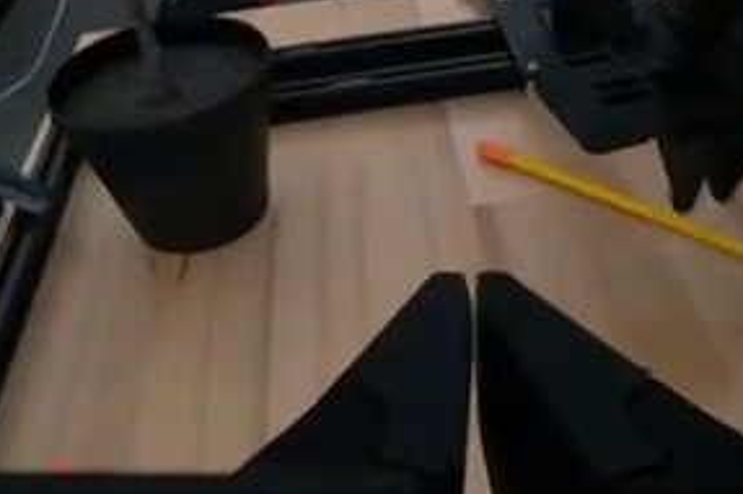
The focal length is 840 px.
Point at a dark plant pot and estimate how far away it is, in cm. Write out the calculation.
Pixel: (177, 151)
Edges: (63, 135), (267, 135)
Span in pixels = 267 − 63 = 204 px
Actual span ≈ 10.4 cm
Distance from the camera = focal length × actual span / span in pixels = 840 × 10.4 / 204 = 42.8 cm
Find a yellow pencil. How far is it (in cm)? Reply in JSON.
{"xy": [498, 153], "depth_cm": 51.8}
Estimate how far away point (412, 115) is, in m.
0.567
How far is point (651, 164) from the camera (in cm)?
50.0
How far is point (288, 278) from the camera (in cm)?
45.3
